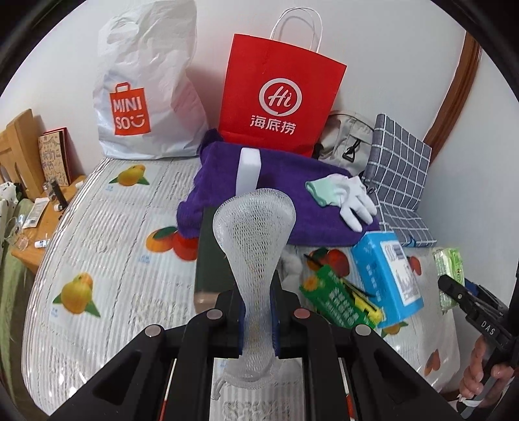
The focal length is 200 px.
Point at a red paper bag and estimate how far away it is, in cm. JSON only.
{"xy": [280, 91], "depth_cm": 32.4}
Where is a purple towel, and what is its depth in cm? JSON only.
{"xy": [285, 171], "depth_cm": 42.1}
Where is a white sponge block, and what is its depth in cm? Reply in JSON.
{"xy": [249, 165], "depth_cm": 28.3}
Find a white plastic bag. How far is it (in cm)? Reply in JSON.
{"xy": [150, 113], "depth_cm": 25.9}
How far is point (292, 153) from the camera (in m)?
0.423
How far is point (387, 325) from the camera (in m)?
0.226
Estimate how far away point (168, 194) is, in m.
0.319
